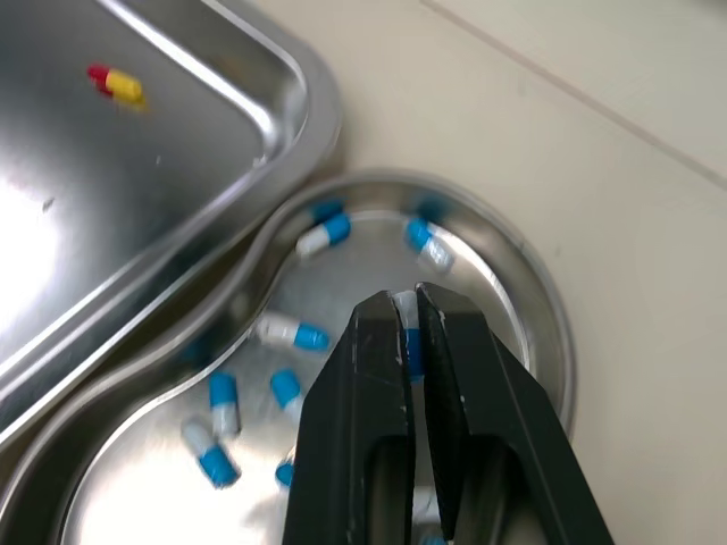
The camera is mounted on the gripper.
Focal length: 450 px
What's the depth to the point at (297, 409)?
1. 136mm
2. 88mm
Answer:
1
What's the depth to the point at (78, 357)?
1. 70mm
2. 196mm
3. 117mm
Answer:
3
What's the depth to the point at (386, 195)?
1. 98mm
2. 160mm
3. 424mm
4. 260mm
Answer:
2
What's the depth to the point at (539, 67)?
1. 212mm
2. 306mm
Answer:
1
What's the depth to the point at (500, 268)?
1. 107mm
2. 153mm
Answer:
2
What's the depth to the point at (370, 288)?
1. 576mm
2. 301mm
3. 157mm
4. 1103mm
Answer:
3
